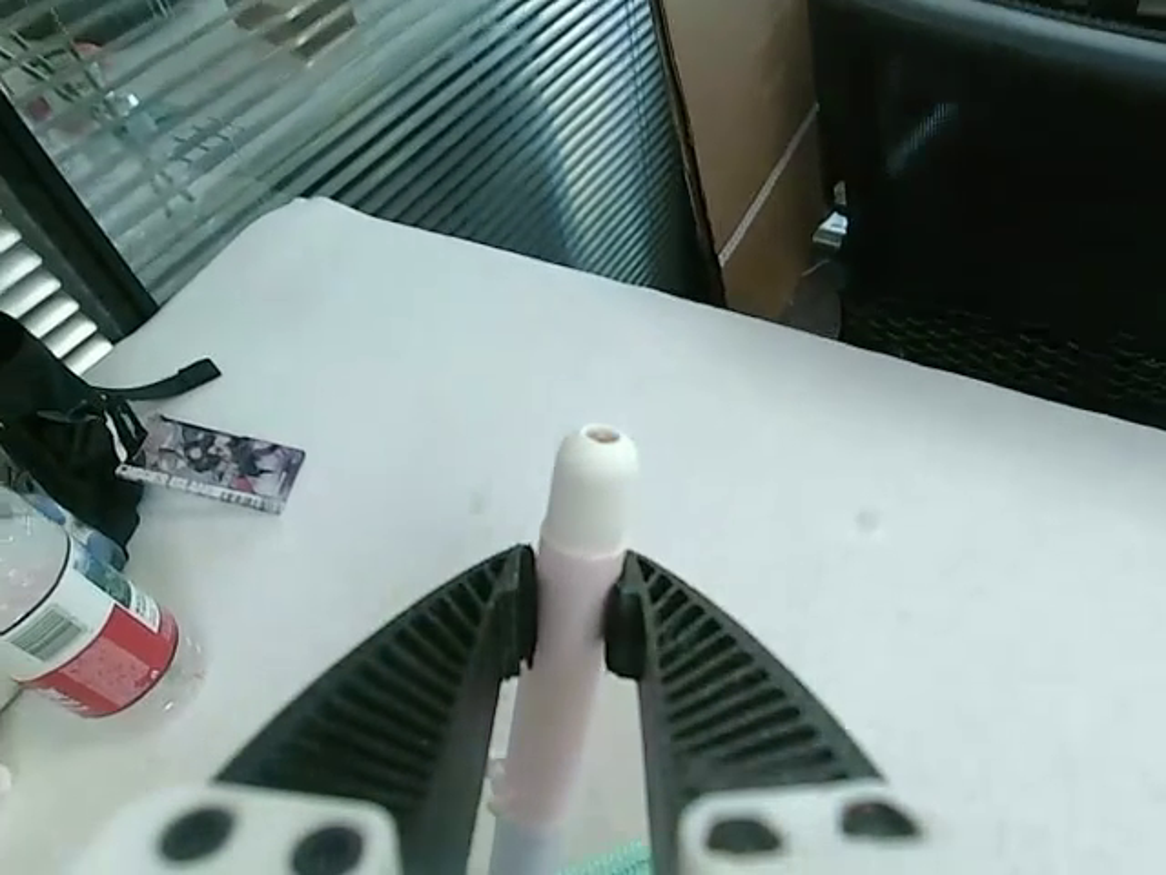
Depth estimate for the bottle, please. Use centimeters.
35.7
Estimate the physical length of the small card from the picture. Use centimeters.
9.2
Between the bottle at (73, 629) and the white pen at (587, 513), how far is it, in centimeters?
32.9
